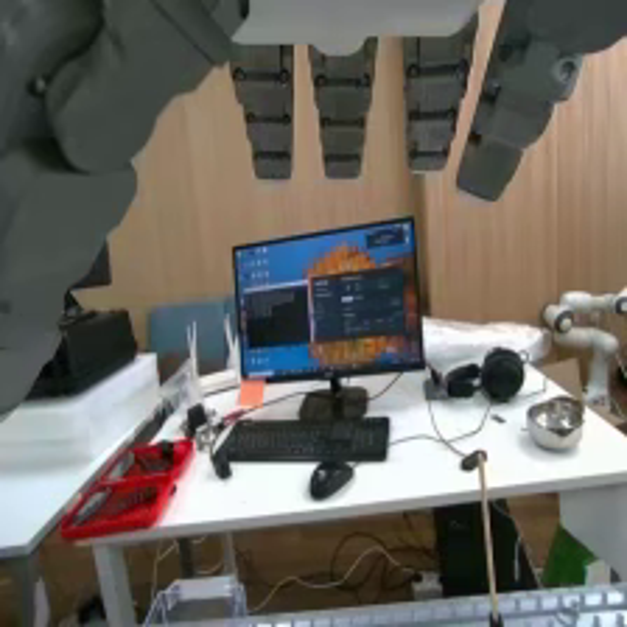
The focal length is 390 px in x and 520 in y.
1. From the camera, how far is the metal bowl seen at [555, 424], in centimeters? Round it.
It's about 83cm away.
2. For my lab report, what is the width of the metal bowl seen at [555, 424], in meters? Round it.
About 0.11m.
